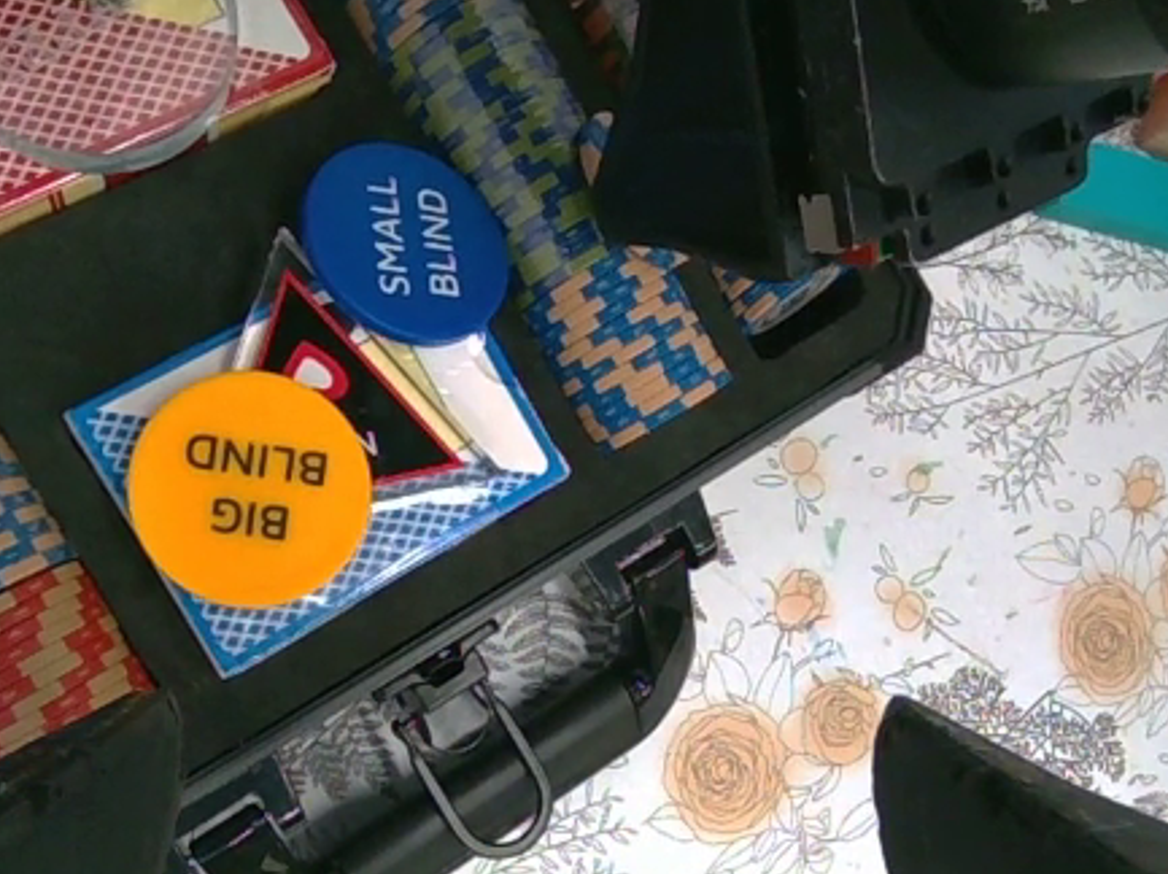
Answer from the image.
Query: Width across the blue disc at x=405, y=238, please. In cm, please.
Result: Best guess: 4.7 centimeters.
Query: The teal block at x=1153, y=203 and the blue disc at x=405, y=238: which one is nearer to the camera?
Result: Closer: the blue disc
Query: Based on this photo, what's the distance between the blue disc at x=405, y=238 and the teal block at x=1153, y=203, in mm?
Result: Estimated: 280 millimeters.
